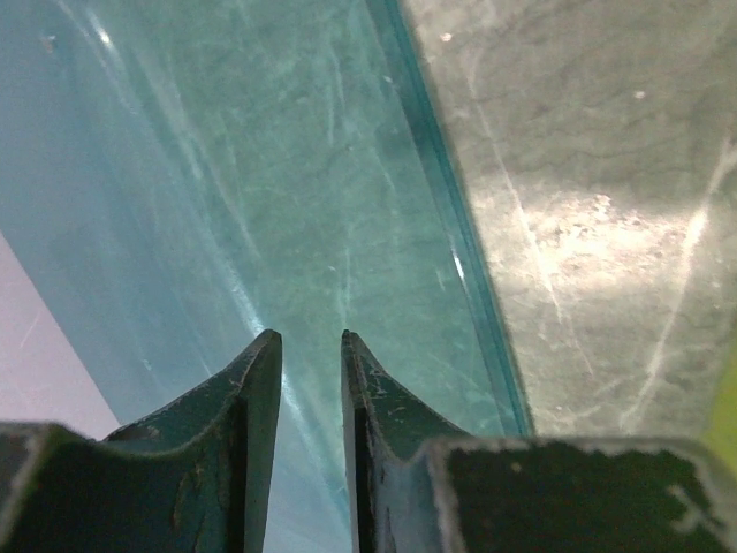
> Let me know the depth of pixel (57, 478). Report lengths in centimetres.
Estimated at 3.3cm.
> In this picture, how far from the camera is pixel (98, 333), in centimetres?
Maybe 35.0cm.
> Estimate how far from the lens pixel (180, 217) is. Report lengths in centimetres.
30.2cm from the camera.
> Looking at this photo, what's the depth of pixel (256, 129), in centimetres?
Looks like 22.9cm.
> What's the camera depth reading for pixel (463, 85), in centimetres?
Estimated at 16.5cm.
